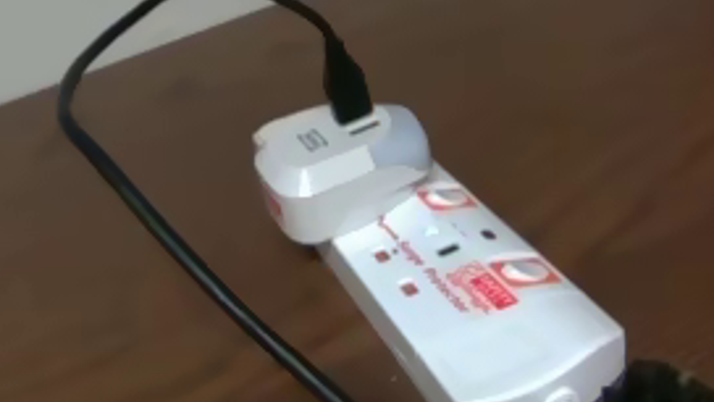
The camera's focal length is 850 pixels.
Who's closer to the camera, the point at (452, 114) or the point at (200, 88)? point at (452, 114)
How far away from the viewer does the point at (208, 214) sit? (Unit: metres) 0.429
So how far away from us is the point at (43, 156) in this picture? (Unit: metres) 0.505
